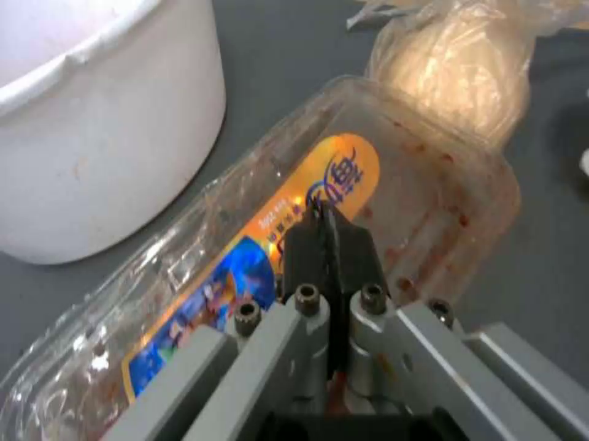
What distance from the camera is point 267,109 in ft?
0.753

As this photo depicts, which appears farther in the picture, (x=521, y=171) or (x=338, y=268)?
(x=521, y=171)

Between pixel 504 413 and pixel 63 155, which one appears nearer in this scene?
pixel 504 413

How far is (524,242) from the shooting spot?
13.7 centimetres

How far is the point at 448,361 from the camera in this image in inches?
2.55

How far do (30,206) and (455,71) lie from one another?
222 millimetres

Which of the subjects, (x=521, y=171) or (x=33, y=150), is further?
(x=521, y=171)

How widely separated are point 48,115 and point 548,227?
0.228 metres

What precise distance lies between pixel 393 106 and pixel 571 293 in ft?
0.331

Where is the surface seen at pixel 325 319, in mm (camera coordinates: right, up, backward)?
(9, -22, -87)

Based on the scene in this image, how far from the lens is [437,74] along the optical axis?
148mm

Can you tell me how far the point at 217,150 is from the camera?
21.9 cm

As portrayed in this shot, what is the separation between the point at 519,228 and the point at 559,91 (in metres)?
0.087

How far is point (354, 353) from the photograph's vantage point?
90 mm

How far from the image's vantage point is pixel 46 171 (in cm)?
14.3

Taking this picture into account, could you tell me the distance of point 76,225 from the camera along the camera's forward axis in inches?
6.76

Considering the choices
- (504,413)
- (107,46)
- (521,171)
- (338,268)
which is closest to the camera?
(504,413)

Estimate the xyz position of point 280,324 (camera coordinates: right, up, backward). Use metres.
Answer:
(-0.004, -0.021, -0.078)

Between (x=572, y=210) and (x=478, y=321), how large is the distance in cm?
6.6

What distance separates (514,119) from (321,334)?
13.6 cm

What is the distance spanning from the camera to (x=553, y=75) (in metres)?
0.184

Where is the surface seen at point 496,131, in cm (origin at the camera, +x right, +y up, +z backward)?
(10.1, 3.2, -14.8)

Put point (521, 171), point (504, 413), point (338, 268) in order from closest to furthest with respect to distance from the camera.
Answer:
point (504, 413), point (338, 268), point (521, 171)
